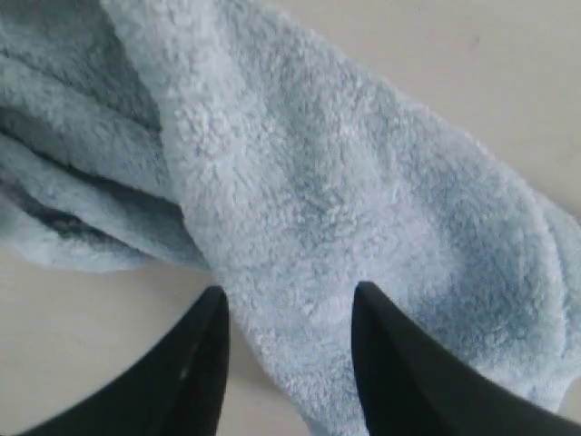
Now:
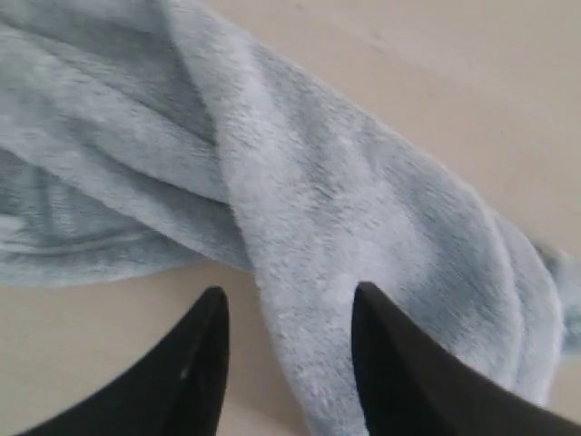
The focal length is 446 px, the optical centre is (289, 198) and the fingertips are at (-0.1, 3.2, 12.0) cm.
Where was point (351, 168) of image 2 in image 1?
[354, 169]
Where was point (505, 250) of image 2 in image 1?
[556, 261]
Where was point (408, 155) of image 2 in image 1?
[436, 143]
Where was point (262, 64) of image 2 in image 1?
[228, 17]
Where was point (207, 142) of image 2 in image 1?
[152, 131]
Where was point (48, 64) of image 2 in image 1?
out of view
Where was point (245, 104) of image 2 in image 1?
[201, 93]
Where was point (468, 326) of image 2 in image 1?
[495, 344]
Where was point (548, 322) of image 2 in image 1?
out of view
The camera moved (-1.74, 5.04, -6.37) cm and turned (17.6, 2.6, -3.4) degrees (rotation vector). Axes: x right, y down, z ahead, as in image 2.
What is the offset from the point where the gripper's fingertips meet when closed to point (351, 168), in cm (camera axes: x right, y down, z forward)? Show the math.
Same point in image 1: (354, 169)
Lens distortion: small
Without the rotation = (354, 169) rotated by (-17.6, -2.6, 3.4) degrees = (332, 311)
Parallax in y = 311 - 168 = 143 px
Pixels from centre = 311 - 198 = 113 px
Depth = (focal length · move down - pixels from centre · move ahead) / parallax = (446 · 5.04 - 113 · (-6.37)) / 143 = (2247.84 - (-719.81)) / 143 = 2967.65 / 143 = 20.8 cm
Right of the camera = (x - centre x) · depth / focal length = (351 - 289) · 20.8 / 446 = 2.9 cm
Down from the camera = (y - centre y) · depth / focal length = (168 - 198) · 20.8 / 446 = -1.4 cm
From the fingertips = (right, down, depth) - fingertips = (2.9, -1.4, 20.8) - (-0.1, 3.2, 12.0) = (3.0, -4.6, 8.8) cm
Would the fingertips close on that exact spot? no
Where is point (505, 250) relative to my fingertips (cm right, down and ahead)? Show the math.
Same point in image 1: (556, 261)
Lens distortion: small
Without the rotation = (556, 261) rotated by (-17.6, -2.6, 3.4) degrees = (546, 425)
Parallax in y = 425 - 250 = 175 px
Pixels from centre = 425 - 198 = 227 px
Depth = (focal length · move down - pixels from centre · move ahead) / parallax = (446 · 5.04 - 227 · (-6.37)) / 175 = (2247.84 - (-1445.99)) / 175 = 3693.83 / 175 = 21.1 cm
Right of the camera = (x - centre x) · depth / focal length = (505 - 289) · 21.1 / 446 = 10.2 cm
Down from the camera = (y - centre y) · depth / focal length = (250 - 198) · 21.1 / 446 = 2.5 cm
From the fingertips = (right, down, depth) - fingertips = (10.2, 2.5, 21.1) - (-0.1, 3.2, 12.0) = (10.3, -0.7, 9.1) cm
Would the fingertips close on that exact spot? no
